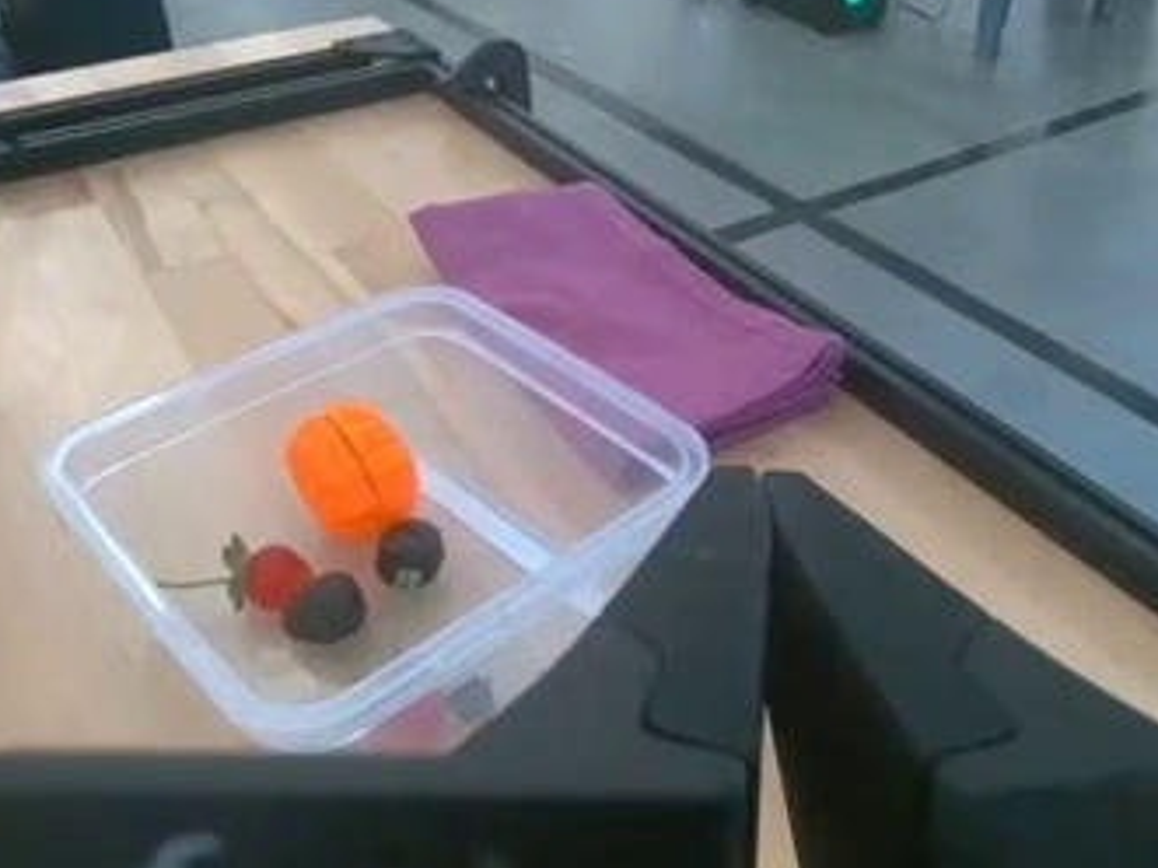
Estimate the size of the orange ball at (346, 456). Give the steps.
Physical span: about 5.2 cm
Edge pixels: (323, 410), (384, 532)
Span in the image = sqrt((384 - 323)^2 + (532 - 410)^2) = 136 px
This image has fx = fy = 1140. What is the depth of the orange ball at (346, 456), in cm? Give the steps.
Distance = focal length * physical span / span in the image = 1140 * 5.2 / 136 = 43.6 cm
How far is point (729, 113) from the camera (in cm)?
302.4
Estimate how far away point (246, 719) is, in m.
0.288
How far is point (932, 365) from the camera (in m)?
2.057
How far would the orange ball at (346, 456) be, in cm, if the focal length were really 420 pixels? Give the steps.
Distance = focal length * physical span / span in the image = 420 * 5.2 / 136 = 16.1 cm
